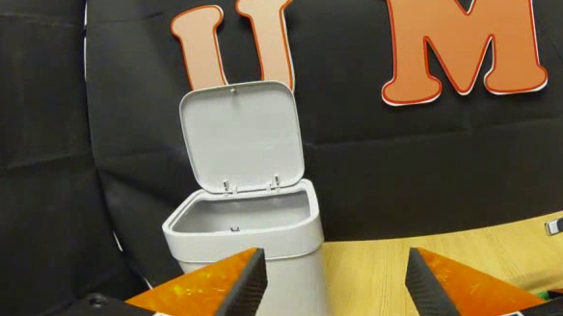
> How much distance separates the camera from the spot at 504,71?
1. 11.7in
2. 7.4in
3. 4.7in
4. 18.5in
4
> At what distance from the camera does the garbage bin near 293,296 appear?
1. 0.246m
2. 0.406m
2
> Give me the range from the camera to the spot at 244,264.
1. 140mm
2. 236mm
1
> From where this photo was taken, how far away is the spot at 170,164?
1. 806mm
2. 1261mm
1
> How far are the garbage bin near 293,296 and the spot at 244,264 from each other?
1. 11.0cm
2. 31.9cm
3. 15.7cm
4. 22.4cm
2
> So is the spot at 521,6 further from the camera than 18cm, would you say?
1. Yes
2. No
1
